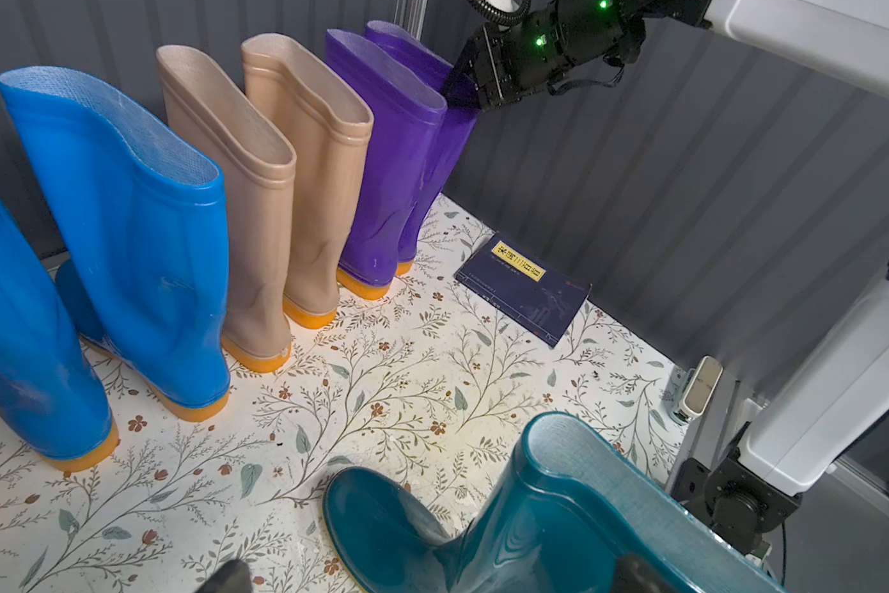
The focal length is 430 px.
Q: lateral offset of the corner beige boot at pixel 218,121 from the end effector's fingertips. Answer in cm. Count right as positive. -15.0
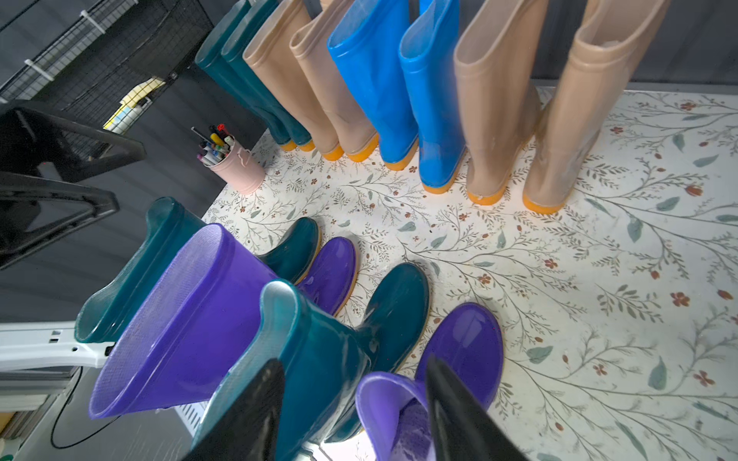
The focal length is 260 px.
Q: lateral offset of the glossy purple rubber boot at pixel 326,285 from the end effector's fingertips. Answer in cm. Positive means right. -5.6
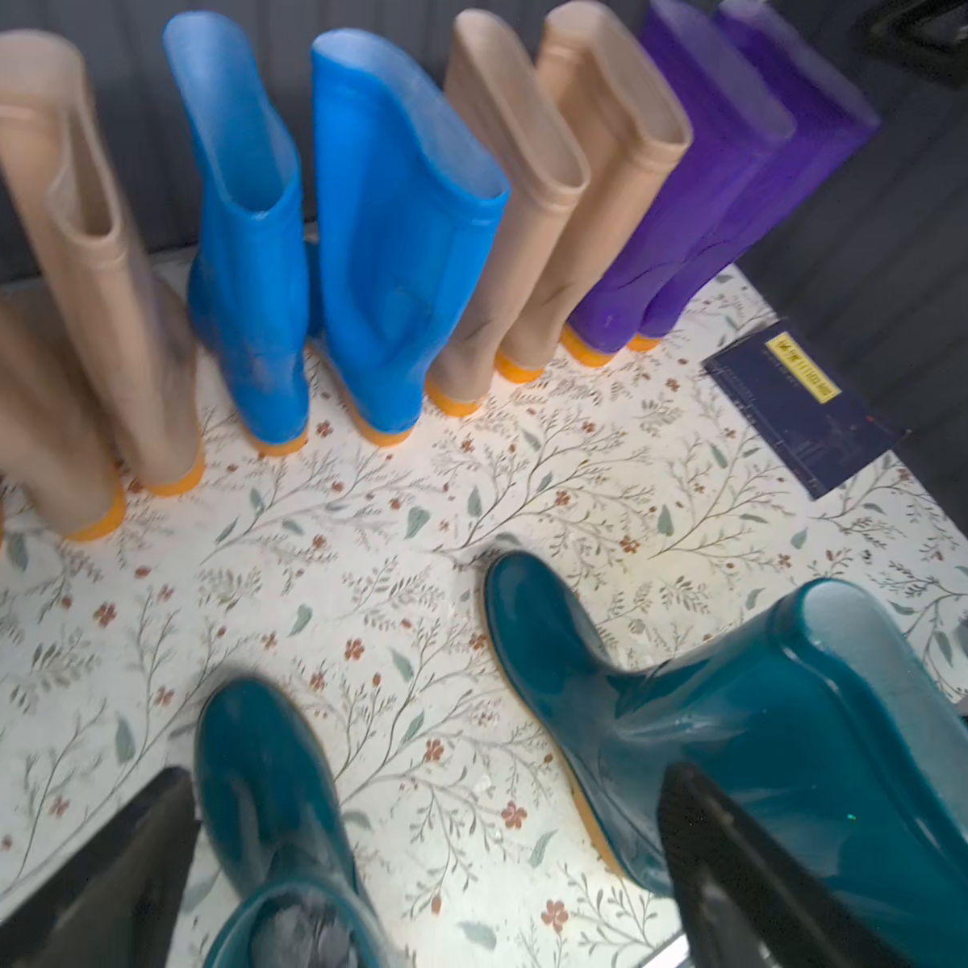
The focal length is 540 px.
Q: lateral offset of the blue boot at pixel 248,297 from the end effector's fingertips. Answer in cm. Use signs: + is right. -10.2
